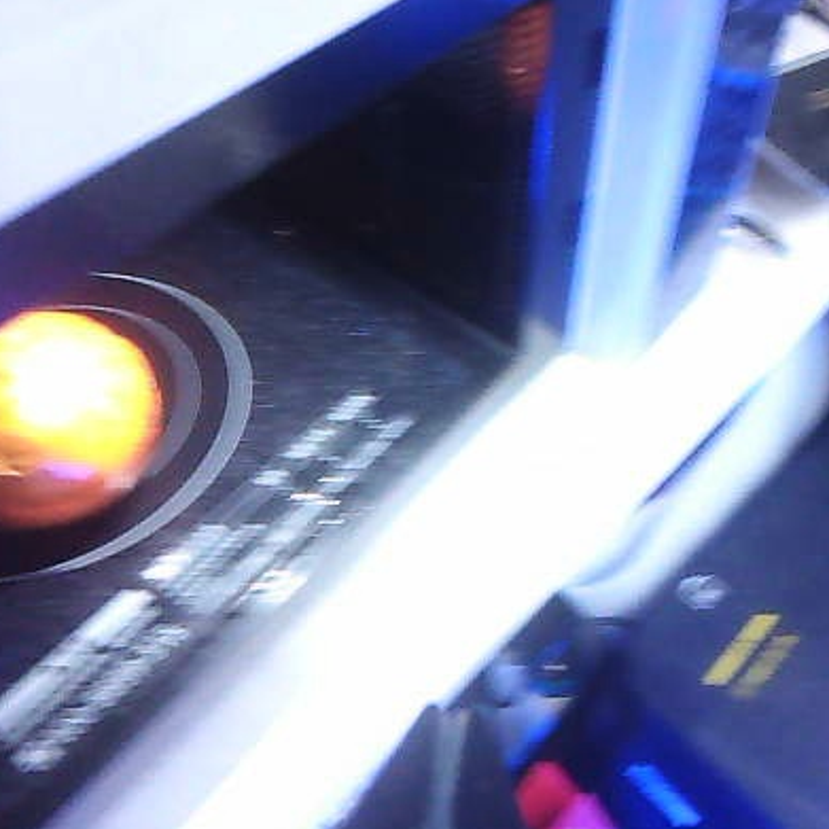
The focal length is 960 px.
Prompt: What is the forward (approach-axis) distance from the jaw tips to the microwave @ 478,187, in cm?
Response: 31.0 centimeters

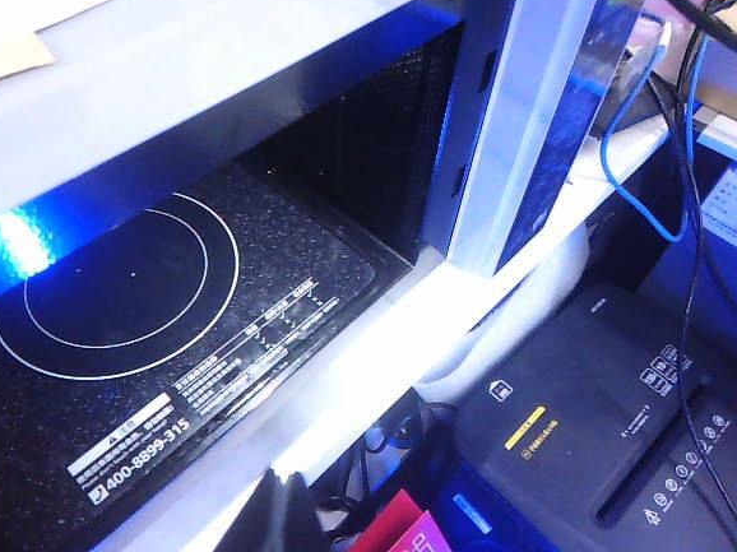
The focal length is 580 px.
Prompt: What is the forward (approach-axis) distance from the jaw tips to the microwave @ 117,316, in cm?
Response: 23.4 centimeters

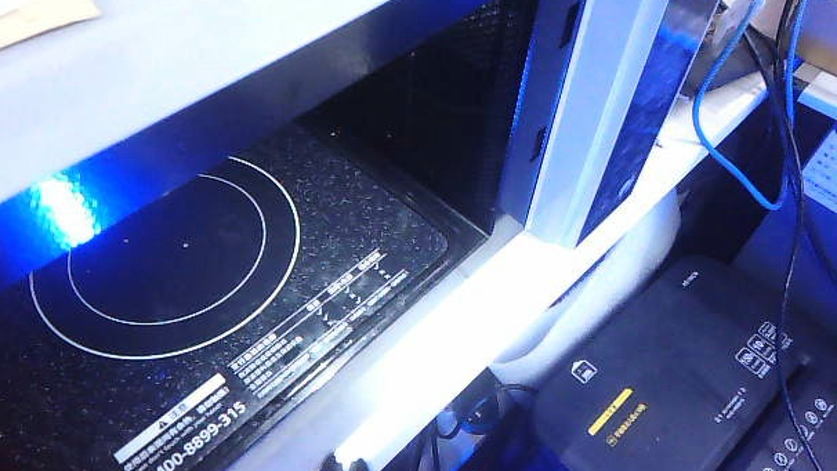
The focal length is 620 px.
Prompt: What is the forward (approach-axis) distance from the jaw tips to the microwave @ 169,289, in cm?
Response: 23.6 centimeters

